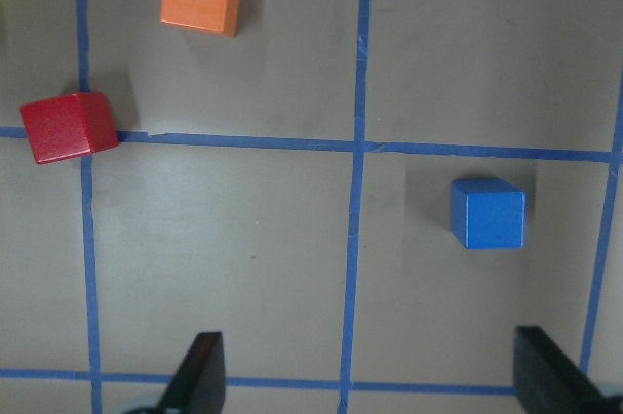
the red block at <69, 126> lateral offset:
left: 8.6 inches
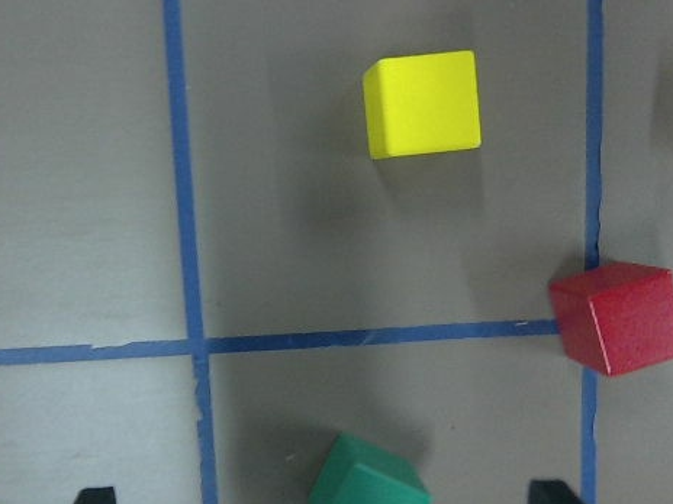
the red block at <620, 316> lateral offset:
right: 6.9 inches
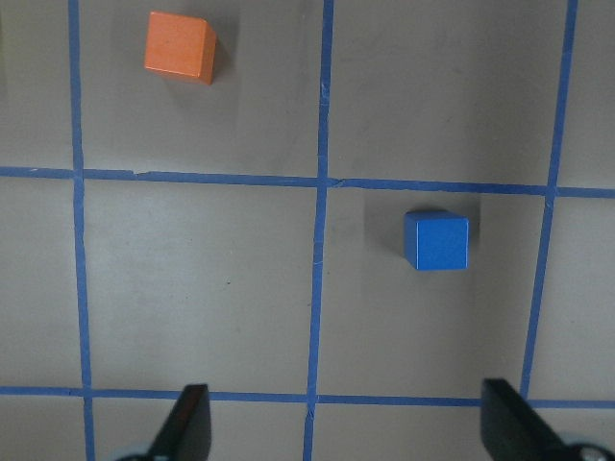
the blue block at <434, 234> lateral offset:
right: 4.0 inches
